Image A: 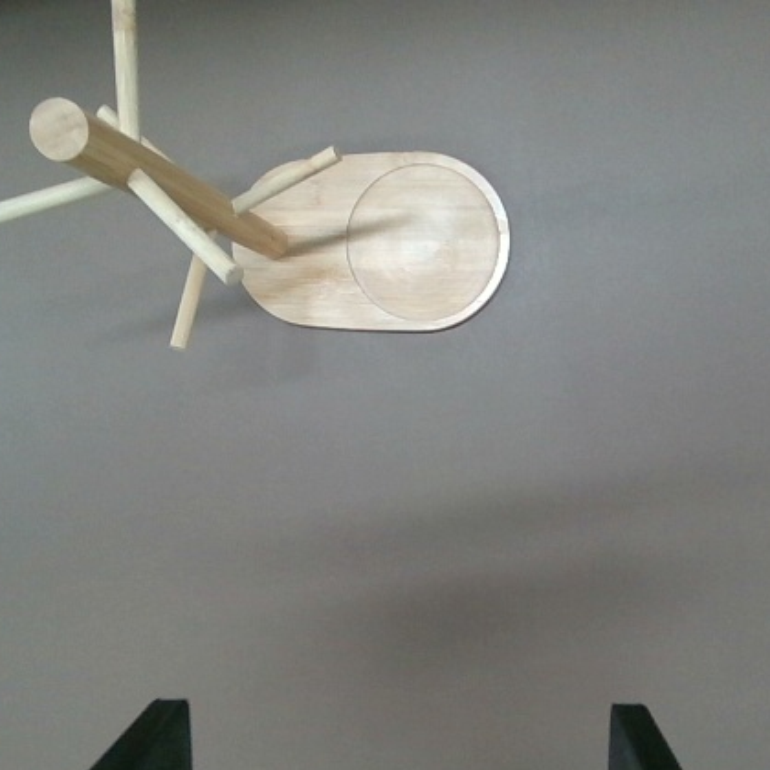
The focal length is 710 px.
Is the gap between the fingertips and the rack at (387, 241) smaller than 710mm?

yes

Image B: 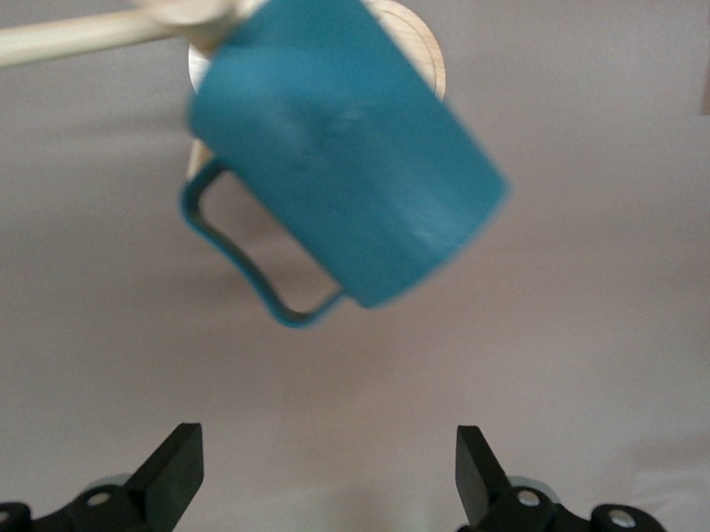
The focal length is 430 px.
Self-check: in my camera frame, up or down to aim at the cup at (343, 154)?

up

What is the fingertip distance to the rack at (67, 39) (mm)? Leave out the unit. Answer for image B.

153

